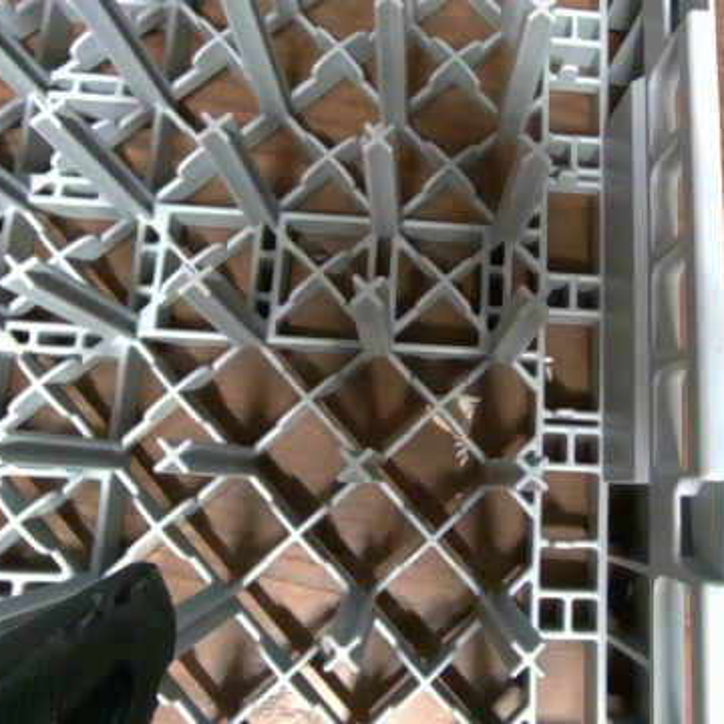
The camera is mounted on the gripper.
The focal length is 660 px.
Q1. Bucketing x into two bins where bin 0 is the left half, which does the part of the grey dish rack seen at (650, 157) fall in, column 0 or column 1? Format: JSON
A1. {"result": "column 1"}

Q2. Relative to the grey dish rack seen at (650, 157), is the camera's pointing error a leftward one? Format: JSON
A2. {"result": "yes"}

